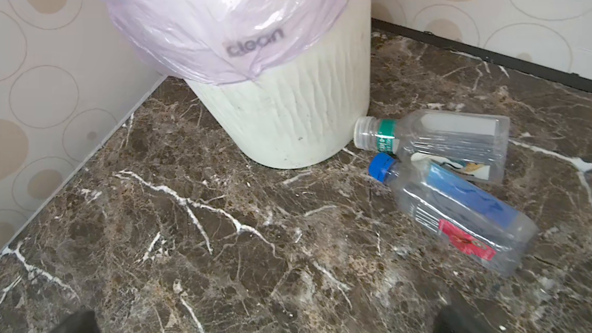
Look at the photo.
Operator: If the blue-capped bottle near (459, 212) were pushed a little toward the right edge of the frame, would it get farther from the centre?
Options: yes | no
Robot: yes
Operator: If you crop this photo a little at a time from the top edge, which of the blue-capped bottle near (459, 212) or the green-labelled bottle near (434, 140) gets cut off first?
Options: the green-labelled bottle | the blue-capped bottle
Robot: the green-labelled bottle
